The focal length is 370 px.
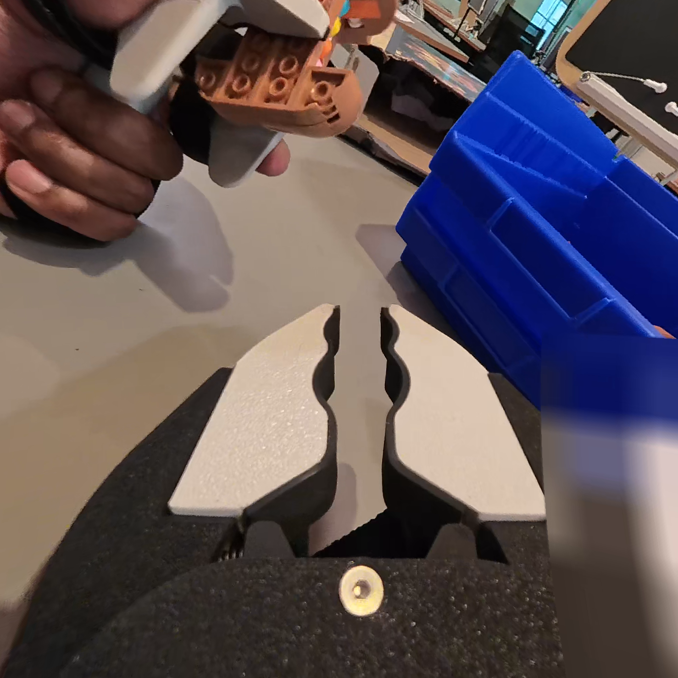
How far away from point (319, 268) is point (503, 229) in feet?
0.403

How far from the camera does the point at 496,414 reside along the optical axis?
8.2 centimetres

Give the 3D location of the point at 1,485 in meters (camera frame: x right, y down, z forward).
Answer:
(-0.109, 0.047, 0.129)

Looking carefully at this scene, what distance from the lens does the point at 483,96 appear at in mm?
215

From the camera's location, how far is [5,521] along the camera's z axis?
124mm

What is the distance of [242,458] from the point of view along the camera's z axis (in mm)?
74

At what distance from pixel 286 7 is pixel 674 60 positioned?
1.913 ft

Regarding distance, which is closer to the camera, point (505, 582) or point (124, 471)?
point (505, 582)

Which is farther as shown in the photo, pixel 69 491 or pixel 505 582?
pixel 69 491

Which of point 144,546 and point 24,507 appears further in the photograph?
point 24,507

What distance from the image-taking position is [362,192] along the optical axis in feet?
1.175

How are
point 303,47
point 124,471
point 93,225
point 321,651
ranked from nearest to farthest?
point 321,651
point 124,471
point 303,47
point 93,225

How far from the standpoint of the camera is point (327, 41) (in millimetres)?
117

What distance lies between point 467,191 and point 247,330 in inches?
6.21

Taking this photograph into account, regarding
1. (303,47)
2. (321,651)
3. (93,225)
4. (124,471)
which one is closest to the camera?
(321,651)

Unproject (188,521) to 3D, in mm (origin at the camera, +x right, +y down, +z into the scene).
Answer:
(-25, 30, 64)

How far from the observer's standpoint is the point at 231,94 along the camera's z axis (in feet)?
0.424

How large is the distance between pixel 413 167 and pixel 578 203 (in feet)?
0.634

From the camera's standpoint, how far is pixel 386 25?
125 millimetres

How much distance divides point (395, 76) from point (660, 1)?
33.4cm

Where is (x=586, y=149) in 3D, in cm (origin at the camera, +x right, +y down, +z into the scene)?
(22.9, -17.6, 32.2)

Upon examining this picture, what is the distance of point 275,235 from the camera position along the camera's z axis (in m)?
0.264
